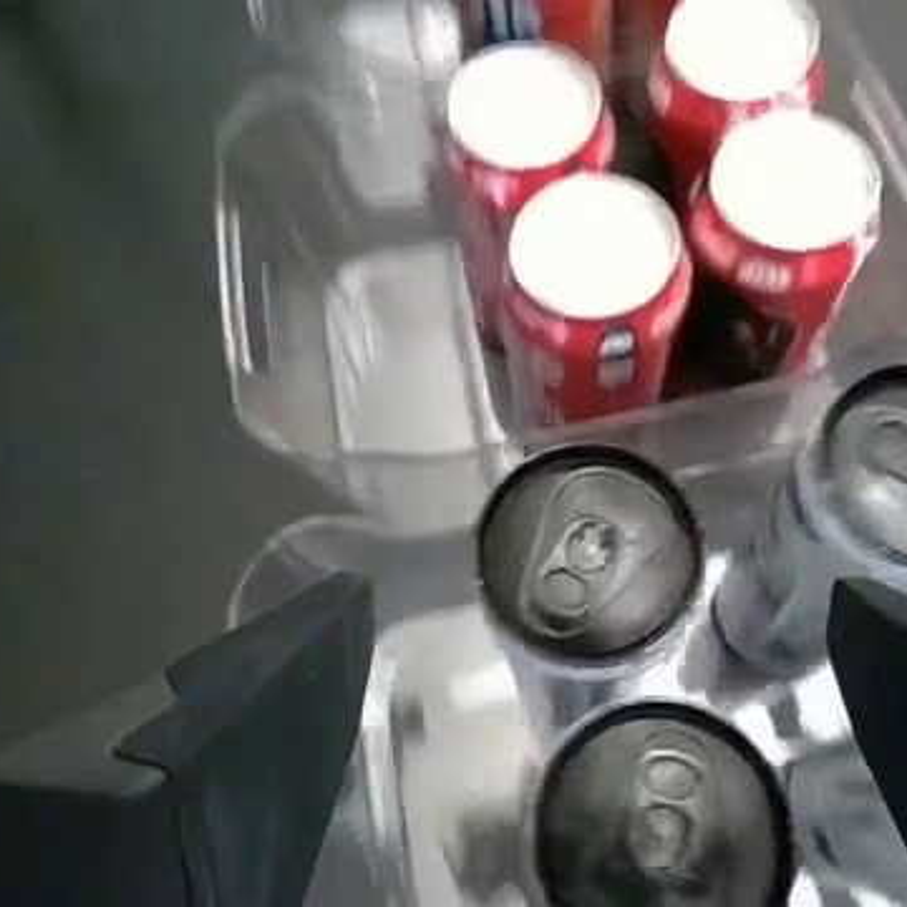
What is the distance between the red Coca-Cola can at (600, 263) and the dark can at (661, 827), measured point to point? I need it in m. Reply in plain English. ~0.166 meters
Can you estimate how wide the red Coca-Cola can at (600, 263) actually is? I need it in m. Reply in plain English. I'd estimate 0.057 meters.
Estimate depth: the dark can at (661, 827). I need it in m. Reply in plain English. I'd say 0.164 meters.
